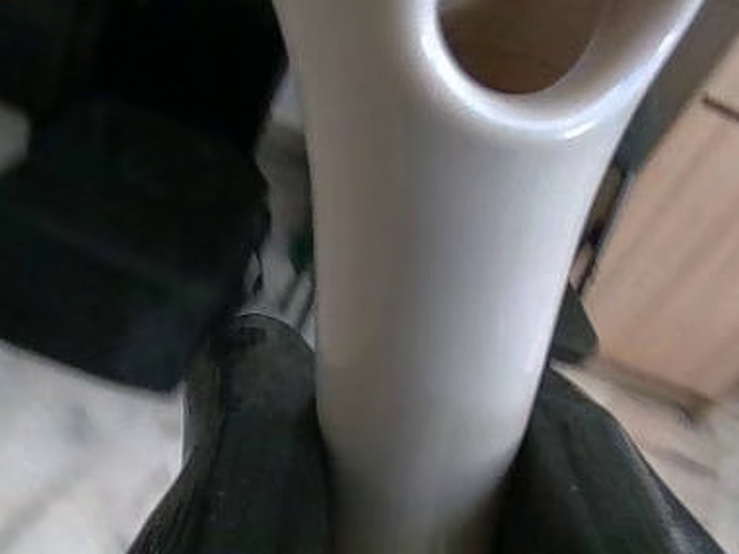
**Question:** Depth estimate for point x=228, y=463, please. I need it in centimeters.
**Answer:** 6.7 centimeters

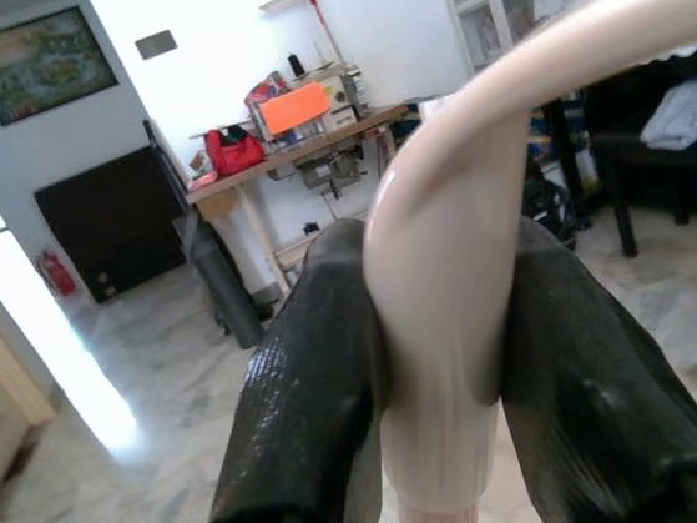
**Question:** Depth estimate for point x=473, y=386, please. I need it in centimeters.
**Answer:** 7.9 centimeters

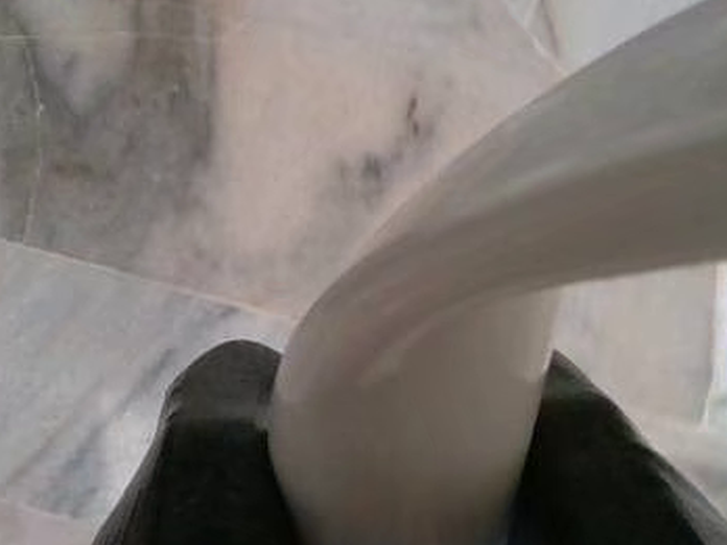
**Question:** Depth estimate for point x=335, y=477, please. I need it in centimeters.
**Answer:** 6.5 centimeters

